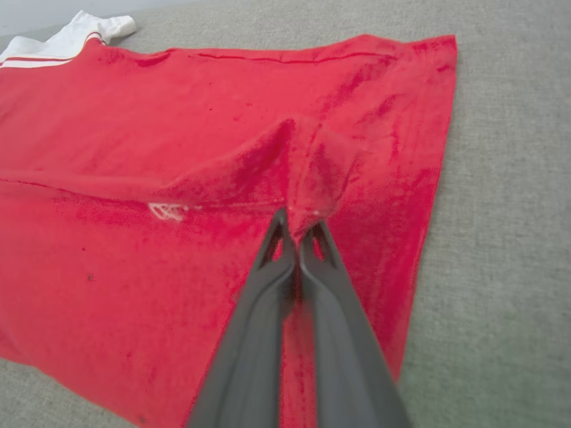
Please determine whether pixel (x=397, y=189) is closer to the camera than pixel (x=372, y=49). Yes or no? Yes
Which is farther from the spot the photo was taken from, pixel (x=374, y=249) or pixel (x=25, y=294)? pixel (x=25, y=294)
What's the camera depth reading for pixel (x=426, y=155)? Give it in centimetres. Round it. 15
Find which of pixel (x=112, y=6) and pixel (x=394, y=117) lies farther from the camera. pixel (x=112, y=6)
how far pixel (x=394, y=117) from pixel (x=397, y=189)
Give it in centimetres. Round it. 4
